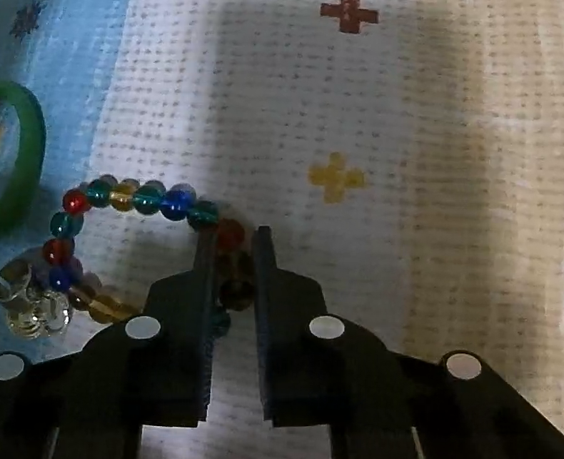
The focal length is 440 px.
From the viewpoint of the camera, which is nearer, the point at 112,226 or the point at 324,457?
the point at 324,457

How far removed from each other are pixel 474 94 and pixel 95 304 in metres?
0.136

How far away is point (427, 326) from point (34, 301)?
0.122m

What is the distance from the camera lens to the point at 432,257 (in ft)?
0.390

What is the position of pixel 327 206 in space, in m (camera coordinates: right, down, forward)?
(0.013, -0.006, 0.125)

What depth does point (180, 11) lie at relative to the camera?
0.473ft

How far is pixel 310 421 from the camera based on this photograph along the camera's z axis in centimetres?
7.6

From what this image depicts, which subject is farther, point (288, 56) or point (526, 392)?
point (288, 56)

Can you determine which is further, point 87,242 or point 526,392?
point 87,242

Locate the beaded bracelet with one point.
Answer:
[129, 199]

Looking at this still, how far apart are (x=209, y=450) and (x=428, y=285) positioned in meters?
0.077

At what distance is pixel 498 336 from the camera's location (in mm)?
113

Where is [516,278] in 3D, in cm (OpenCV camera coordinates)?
(6.8, 1.7, 11.5)

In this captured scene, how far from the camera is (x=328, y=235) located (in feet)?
0.405

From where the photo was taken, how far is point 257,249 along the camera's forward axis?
0.112m

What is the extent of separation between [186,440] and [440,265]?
0.087 meters

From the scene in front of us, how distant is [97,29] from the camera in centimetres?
14.9

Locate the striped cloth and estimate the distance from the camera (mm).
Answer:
[457, 31], 130 mm

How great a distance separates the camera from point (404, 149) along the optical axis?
0.412ft
